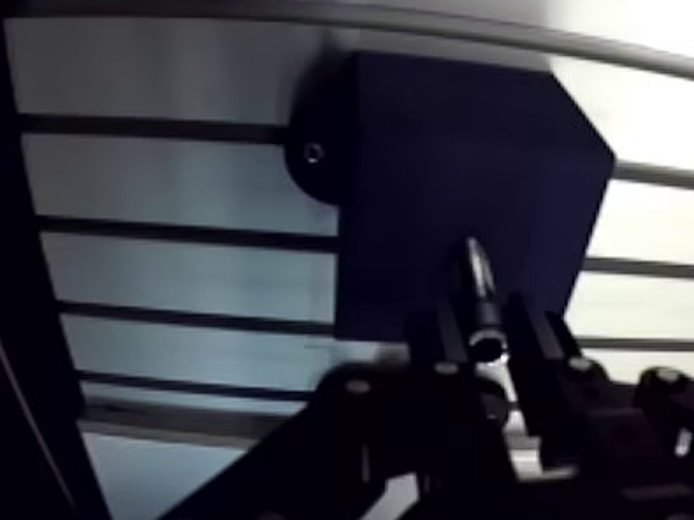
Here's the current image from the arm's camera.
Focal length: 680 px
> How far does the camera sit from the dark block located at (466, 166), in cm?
18.1 cm.
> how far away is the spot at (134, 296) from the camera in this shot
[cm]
30.3 cm.
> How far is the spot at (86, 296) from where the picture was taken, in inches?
11.9 in.
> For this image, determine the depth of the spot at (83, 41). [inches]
8.9 in.
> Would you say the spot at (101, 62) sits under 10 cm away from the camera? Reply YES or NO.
NO.
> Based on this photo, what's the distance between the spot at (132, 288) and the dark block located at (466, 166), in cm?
18.2 cm.
